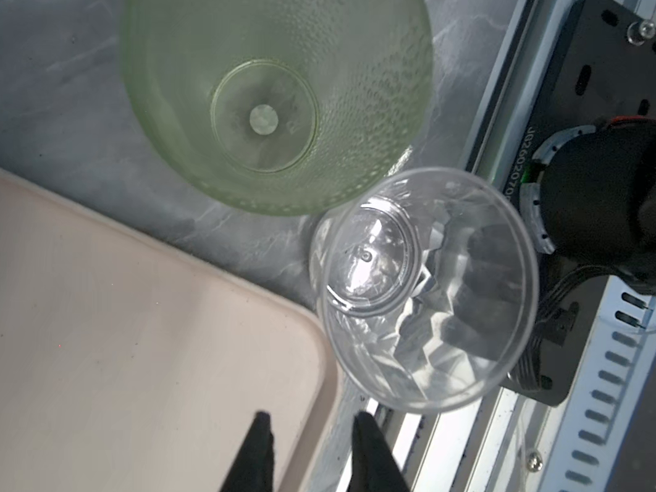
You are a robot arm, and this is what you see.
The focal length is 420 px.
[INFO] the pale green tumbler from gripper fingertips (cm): 13.7
